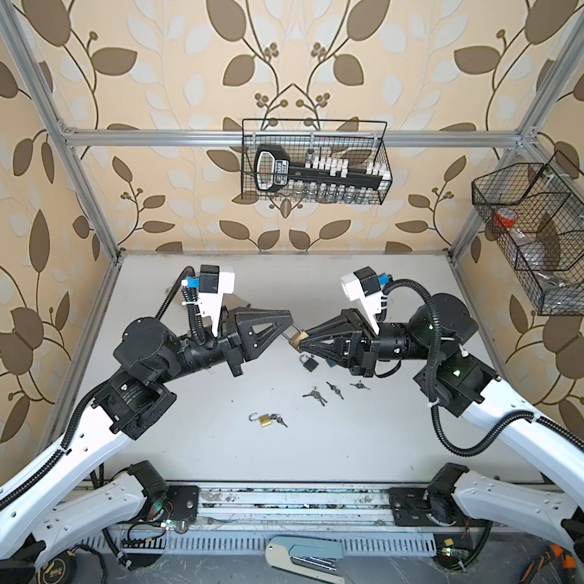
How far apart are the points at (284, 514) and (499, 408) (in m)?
0.496
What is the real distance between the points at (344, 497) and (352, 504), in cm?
2.1
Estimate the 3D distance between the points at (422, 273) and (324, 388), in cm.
54.0
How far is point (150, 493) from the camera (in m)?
0.635
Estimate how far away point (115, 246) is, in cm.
125.1
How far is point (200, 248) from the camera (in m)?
1.253
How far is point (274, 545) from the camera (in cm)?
67.7
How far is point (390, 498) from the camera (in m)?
0.761
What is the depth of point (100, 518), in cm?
55.6
